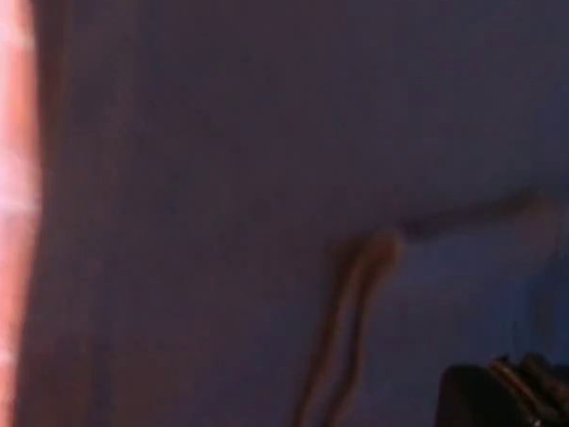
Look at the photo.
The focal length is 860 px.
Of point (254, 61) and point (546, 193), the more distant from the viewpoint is point (546, 193).
